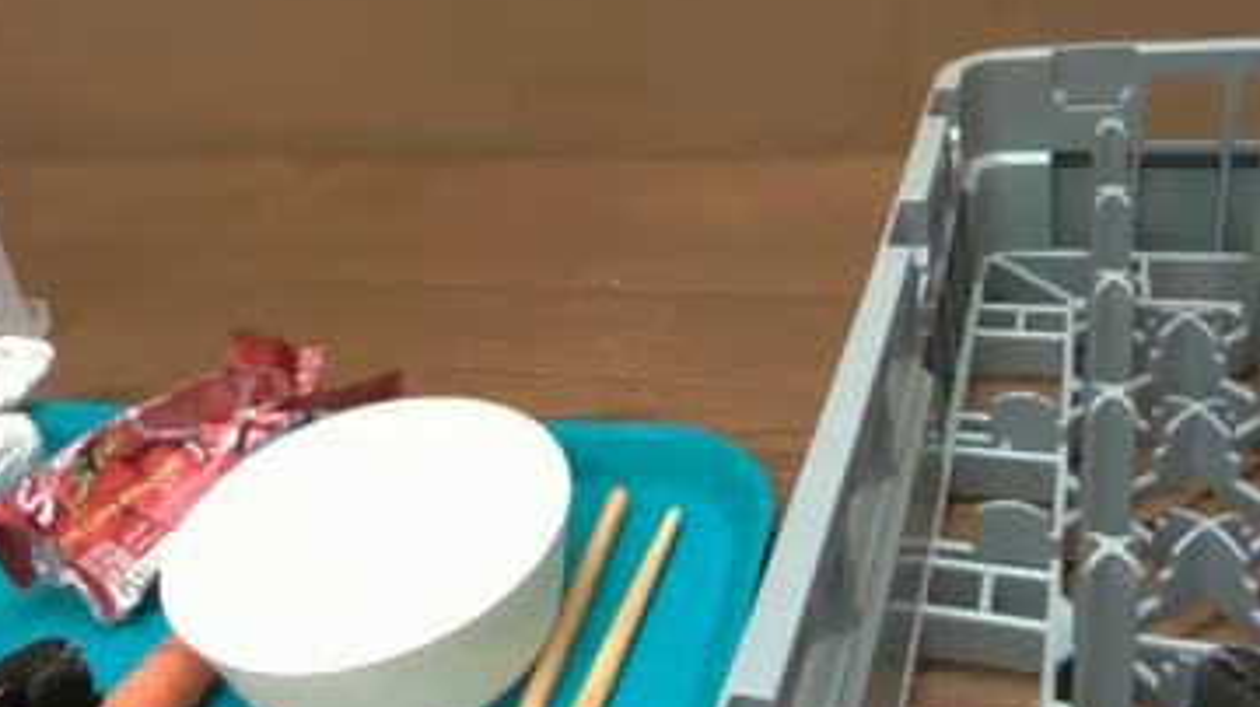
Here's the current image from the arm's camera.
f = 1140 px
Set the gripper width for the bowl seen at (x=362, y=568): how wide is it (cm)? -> 11.2 cm
